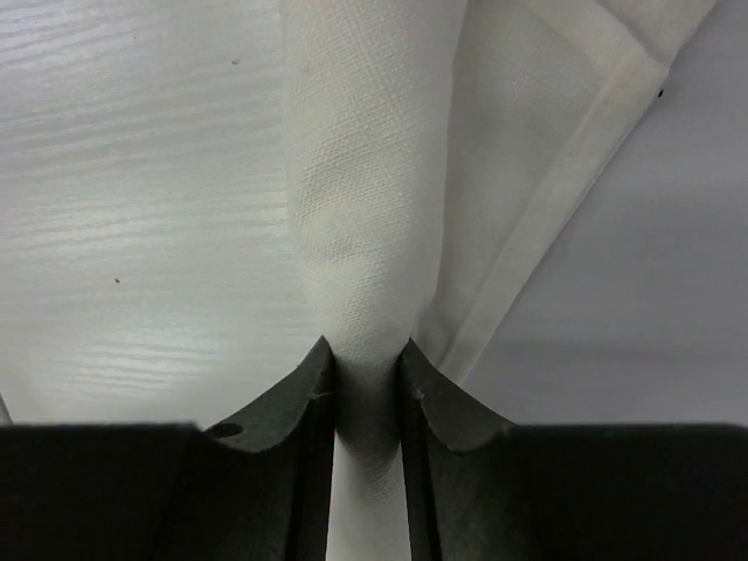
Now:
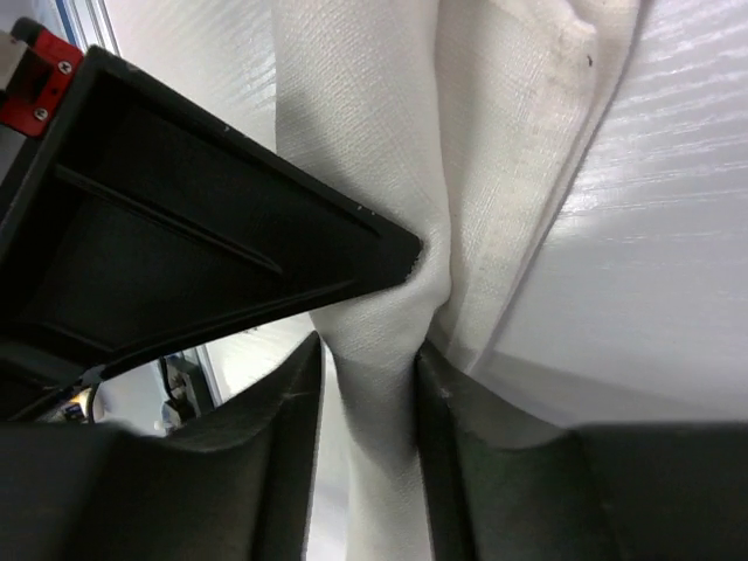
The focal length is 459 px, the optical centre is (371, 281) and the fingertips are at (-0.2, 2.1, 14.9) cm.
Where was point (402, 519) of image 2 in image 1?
[380, 521]
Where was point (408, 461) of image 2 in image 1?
[389, 462]
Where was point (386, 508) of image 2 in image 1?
[365, 510]
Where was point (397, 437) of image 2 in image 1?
[380, 438]
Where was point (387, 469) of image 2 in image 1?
[369, 470]
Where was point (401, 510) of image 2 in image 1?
[379, 511]
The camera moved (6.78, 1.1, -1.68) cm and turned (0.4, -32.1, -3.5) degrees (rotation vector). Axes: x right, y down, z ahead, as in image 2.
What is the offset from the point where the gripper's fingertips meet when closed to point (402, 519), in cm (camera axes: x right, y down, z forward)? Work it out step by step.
In image 1: (380, 521)
Lens distortion: small
With the camera's turn undone = (380, 521) rotated by (-0.4, 32.1, 3.5) degrees = (652, 579)
Disparity in x = 652 - 402 = 250 px
Pixels from centre = 652 - 371 = 281 px
Depth = (focal length × move right - pixels from centre × move ahead) / disparity = (459 × 6.78 - 281 × (-1.68)) / 250 = (3112.02 - (-472.08)) / 250 = 3584.1 / 250 = 14.3 cm
Right of the camera = (x - centre x) × depth / focal length = (402 - 371) × 14.3 / 459 = 1.0 cm
Down from the camera = (y - centre y) × depth / focal length = (519 - 281) × 14.3 / 459 = 7.4 cm
Offset = (right, down, depth) - fingertips = (1.0, 7.4, 14.3) - (-0.2, 2.1, 14.9) = (1.2, 5.3, -0.6) cm
Would the fingertips close on that exact spot? no
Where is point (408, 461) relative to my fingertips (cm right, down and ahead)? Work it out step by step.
In image 1: (389, 462)
Lens distortion: small
With the camera's turn undone = (389, 462) rotated by (-0.4, 32.1, 3.5) degrees = (670, 513)
Disparity in x = 670 - 408 = 262 px
Pixels from centre = 670 - 371 = 299 px
Depth = (focal length × move right - pixels from centre × move ahead) / disparity = (459 × 6.78 - 299 × (-1.68)) / 262 = (3112.02 - (-502.32)) / 262 = 3614.34 / 262 = 13.8 cm
Right of the camera = (x - centre x) × depth / focal length = (408 - 371) × 13.8 / 459 = 1.1 cm
Down from the camera = (y - centre y) × depth / focal length = (461 - 281) × 13.8 / 459 = 5.4 cm
Offset = (right, down, depth) - fingertips = (1.1, 5.4, 13.8) - (-0.2, 2.1, 14.9) = (1.3, 3.3, -1.1) cm
Would the fingertips close on that exact spot? maybe
